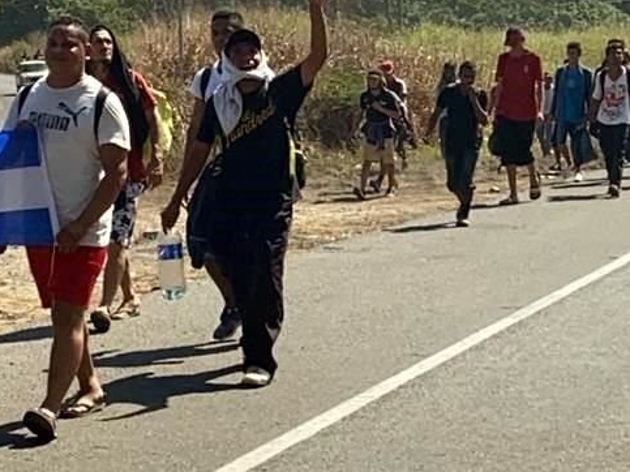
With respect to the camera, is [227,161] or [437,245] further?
[437,245]

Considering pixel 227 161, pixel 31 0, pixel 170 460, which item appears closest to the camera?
pixel 170 460

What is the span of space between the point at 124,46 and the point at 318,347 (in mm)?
17736

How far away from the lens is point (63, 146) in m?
7.75

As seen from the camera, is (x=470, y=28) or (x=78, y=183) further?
(x=470, y=28)

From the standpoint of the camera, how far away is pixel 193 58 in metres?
26.2

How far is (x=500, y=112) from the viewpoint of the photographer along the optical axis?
734 inches

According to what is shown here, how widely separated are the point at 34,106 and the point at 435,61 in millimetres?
23424

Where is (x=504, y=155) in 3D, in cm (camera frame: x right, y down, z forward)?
(215, -91, 1918)

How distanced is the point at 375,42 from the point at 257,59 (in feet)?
70.1

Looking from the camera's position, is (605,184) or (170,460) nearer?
(170,460)

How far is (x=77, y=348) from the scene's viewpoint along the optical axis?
775 cm

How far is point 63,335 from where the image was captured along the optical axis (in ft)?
25.3

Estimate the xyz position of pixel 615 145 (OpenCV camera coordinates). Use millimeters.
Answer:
(3546, -1071, 19905)

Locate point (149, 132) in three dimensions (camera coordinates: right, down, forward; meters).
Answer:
(-0.98, -0.61, 10.10)

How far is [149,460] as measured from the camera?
7237 millimetres

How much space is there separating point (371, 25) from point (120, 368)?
78.1ft

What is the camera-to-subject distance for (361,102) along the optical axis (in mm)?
22381

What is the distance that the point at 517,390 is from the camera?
28.1ft

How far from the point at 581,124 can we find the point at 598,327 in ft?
42.2

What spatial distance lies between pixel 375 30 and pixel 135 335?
22149 mm

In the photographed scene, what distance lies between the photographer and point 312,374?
9099mm

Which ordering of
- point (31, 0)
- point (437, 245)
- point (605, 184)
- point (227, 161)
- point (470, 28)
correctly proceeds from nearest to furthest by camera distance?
point (227, 161) → point (437, 245) → point (605, 184) → point (470, 28) → point (31, 0)
